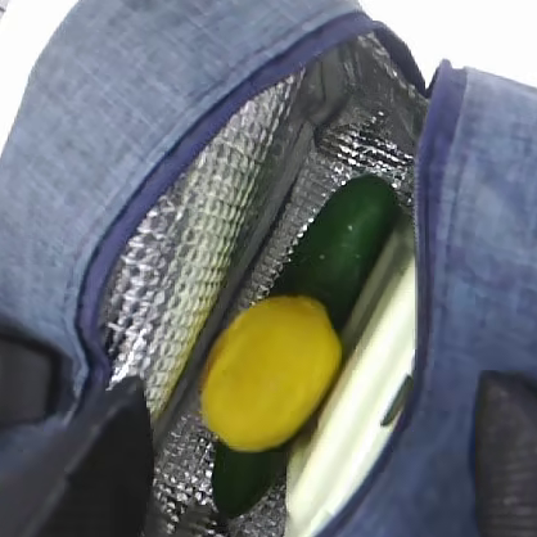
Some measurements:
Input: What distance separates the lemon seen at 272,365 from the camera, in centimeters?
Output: Roughly 22.8 centimeters.
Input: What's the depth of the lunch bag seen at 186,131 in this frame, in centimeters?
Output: Somewhere near 12.5 centimeters.
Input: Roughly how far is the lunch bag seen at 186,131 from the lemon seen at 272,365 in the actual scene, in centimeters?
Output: 12.0 centimeters
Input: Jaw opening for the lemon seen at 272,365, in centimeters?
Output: Something like 4.4 centimeters.
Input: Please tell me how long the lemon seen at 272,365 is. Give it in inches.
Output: It measures roughly 2.5 inches.
